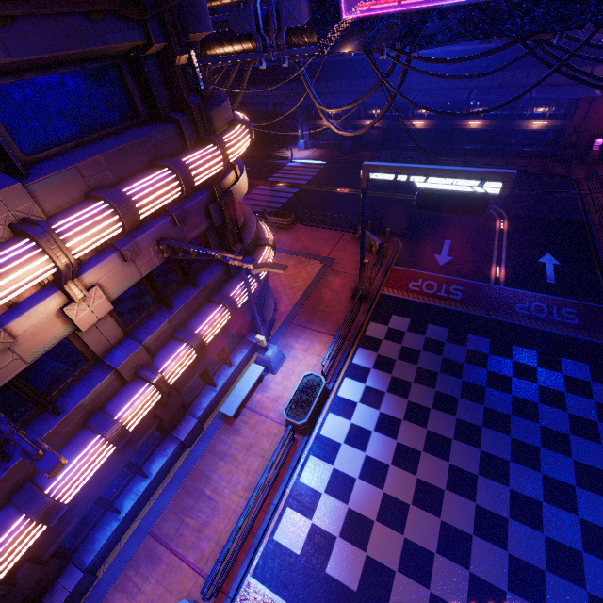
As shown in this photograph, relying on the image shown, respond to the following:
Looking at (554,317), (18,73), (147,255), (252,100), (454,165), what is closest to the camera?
(18,73)

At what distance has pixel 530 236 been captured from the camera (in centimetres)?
1962

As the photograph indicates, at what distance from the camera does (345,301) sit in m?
16.8

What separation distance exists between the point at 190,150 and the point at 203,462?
35.2 ft

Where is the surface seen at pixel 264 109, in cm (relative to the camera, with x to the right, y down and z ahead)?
(-456, -2351, 3697)

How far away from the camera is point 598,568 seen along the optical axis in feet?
27.4

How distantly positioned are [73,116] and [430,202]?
11314 millimetres

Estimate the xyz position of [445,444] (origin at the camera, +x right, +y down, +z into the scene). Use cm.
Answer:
(529, 525, 1109)

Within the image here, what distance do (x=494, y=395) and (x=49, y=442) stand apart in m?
14.7

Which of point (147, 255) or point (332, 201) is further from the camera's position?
point (332, 201)

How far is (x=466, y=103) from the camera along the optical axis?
2778cm

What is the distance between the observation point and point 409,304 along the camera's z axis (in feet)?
53.8

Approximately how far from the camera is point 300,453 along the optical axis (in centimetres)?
1123

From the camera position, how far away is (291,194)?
28.5m

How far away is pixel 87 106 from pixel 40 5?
192 cm

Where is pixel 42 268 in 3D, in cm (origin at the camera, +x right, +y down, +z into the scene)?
(-470, -61, 548)

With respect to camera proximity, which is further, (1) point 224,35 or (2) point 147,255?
(1) point 224,35

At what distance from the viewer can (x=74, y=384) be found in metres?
7.81

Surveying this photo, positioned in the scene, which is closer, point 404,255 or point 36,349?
point 36,349

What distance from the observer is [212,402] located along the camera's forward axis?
12.6m

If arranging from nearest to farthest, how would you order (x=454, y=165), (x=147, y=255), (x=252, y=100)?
(x=147, y=255) < (x=454, y=165) < (x=252, y=100)

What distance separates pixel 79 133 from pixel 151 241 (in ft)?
9.00

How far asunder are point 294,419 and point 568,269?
17.5 metres
